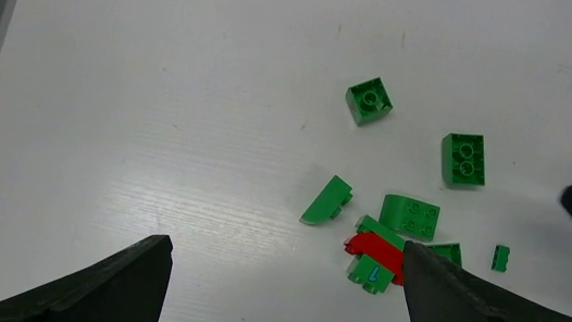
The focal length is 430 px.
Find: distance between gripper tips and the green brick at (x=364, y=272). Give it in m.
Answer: 0.218m
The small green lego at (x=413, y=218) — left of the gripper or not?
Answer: No
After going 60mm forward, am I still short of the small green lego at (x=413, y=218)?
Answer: Yes
